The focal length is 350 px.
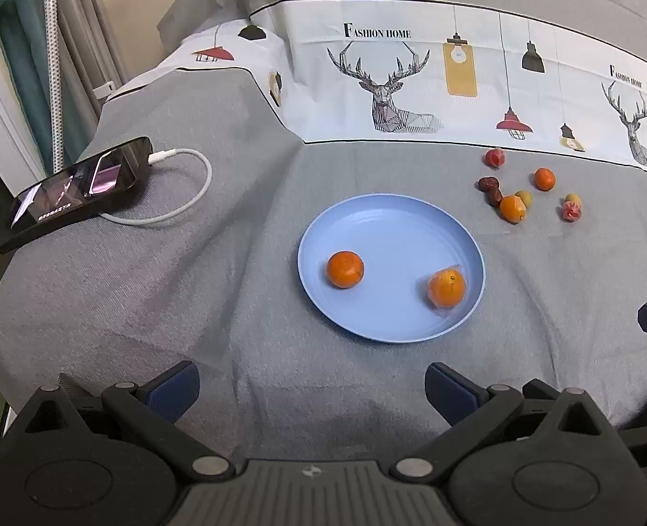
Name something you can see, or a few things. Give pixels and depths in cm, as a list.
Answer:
- white printed panel (394,72): 57.1 cm

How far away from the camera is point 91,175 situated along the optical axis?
23.1 cm

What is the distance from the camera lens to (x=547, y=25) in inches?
18.93

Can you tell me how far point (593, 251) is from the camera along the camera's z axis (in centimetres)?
37.5

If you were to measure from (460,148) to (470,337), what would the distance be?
1.144 feet

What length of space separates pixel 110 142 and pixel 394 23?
535 millimetres

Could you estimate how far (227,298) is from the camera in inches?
11.19

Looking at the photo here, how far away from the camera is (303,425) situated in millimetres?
272

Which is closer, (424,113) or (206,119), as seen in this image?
(206,119)

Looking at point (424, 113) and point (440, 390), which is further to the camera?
point (424, 113)

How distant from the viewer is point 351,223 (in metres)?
0.412

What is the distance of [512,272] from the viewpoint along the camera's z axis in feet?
1.200

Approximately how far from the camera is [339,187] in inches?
18.50

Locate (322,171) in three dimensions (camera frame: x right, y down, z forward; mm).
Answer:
(-2, -134, 494)

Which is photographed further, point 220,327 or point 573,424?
point 220,327

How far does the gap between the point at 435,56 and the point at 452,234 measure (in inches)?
15.74

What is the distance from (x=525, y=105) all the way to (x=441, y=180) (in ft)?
1.007

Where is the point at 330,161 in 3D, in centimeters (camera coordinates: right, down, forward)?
(1.2, -15.4, 50.9)
